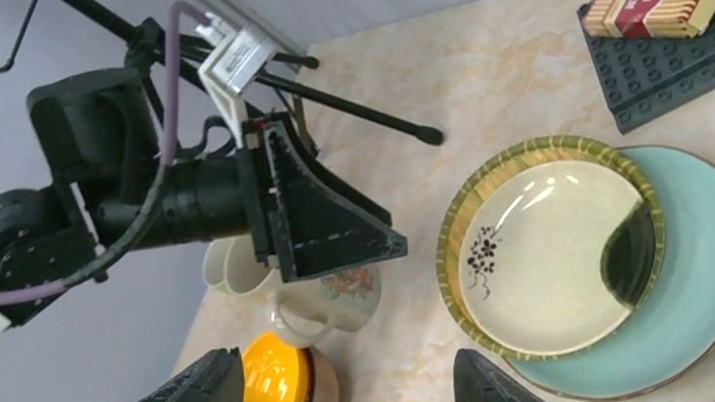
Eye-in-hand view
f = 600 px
The cream plate near [560, 240] width?
149 mm
Guess how far the cream plate near [560, 240] is from the lens.
462 mm
Say the depth of the beige mug near [332, 300].
582 mm
Depth reading at the mint-green plate near [674, 329]?
385 mm
How far is it from the mint-green plate near [674, 329] over to the cream plate near [560, 240]?
111 mm
